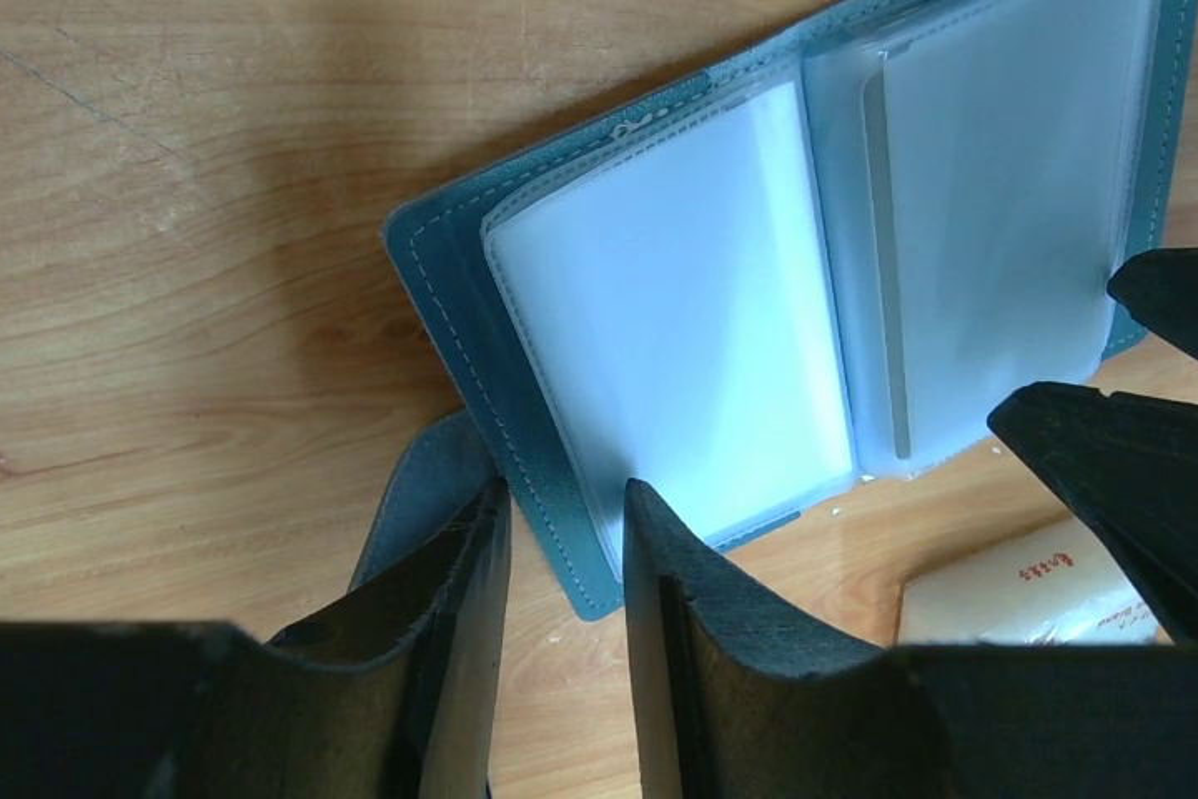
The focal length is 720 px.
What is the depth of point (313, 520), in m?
0.14
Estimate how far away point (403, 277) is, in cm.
11.3
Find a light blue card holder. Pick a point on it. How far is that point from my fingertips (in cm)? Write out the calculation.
Where the fingertips would meet: at (565, 491), depth ≈ 14.9 cm
Light blue card holder: at (742, 290), depth ≈ 13.4 cm
Forward = object depth - fingertip depth = 13.4 - 14.9 = -1.5 cm
Right of the fingertips ≈ 3.3 cm
Down from the fingertips ≈ -3.9 cm
Straight-line distance = √(forward² + right² + down²) = √((-1.5)² + 3.3² + (-3.9)²) = 5.3 cm
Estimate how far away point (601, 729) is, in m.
0.20
